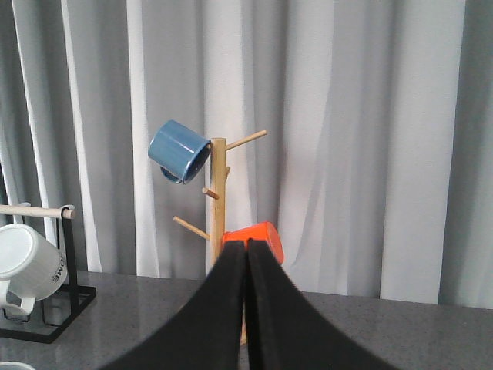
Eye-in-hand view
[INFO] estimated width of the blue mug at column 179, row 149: 0.081 m
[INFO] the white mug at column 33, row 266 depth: 0.518 m
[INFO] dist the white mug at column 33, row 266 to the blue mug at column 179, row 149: 0.251 m
